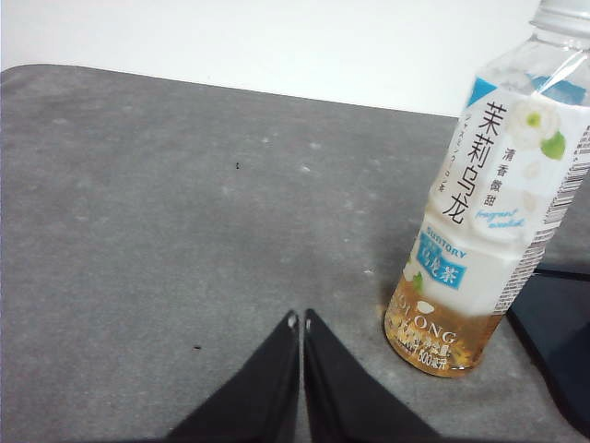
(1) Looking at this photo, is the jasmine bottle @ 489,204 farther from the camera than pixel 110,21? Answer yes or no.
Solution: No.
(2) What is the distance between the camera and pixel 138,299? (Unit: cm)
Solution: Around 28.0 centimeters.
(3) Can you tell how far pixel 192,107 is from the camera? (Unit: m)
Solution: Around 0.595 meters.
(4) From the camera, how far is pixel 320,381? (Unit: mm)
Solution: Around 84 millimeters.
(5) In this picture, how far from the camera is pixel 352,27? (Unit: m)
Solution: Around 0.651 meters.
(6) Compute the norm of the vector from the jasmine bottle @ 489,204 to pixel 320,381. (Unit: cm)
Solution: Around 14.0 centimeters.
